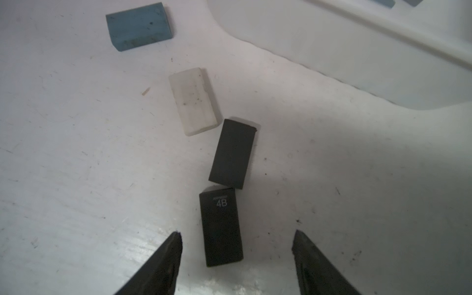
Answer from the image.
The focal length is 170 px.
Query: Should the robot shift its gripper right or left to make more space between the gripper and the white eraser at [194, 101]?
Result: right
Query: Considering the location of the plain black eraser at [233, 154], what displacement along the camera's left/right, up/down and forward/back would the white eraser at [194, 101] need to reach it?
Result: right by 2.9 cm, down by 3.7 cm, back by 0.3 cm
